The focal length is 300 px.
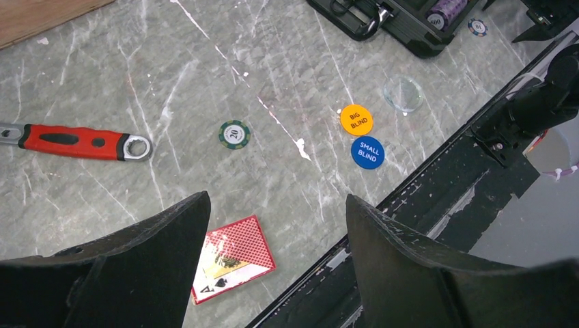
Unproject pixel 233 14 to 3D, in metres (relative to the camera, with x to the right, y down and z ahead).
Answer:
(-0.084, -0.229, 0.444)

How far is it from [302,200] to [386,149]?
14.8 cm

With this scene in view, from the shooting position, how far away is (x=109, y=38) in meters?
0.393

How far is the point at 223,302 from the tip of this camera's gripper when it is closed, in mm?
226

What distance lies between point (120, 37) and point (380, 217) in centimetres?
43.6

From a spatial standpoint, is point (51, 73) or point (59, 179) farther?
point (51, 73)

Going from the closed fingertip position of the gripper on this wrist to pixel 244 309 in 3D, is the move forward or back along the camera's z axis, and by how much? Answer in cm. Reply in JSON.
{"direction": "forward", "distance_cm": 17.4}

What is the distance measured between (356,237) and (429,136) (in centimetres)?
37.5

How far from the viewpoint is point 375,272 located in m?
0.099

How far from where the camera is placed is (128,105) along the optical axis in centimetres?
36.9

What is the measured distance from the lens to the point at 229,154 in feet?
1.230

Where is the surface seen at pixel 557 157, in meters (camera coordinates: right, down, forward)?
(0.438, -0.014, 0.474)

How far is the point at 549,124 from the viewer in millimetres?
428

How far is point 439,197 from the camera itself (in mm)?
412

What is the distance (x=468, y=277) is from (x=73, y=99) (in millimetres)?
439

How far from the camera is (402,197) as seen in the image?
400 millimetres

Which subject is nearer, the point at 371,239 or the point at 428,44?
the point at 371,239

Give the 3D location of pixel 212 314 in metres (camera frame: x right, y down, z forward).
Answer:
(-0.083, 0.160, 0.315)

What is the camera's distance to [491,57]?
1.720ft

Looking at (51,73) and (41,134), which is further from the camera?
(51,73)

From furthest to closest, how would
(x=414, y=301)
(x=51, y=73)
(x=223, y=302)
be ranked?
(x=51, y=73)
(x=223, y=302)
(x=414, y=301)

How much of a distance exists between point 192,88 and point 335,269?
297mm

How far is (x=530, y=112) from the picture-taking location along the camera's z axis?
43.5 centimetres

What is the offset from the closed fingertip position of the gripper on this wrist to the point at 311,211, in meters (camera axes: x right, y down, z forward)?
(0.034, 0.040, 0.222)

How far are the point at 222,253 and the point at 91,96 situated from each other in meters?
0.256

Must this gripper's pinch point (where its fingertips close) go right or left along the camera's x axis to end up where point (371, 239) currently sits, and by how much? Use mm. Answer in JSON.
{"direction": "right", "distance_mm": 35}

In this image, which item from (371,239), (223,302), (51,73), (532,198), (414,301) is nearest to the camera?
(414,301)
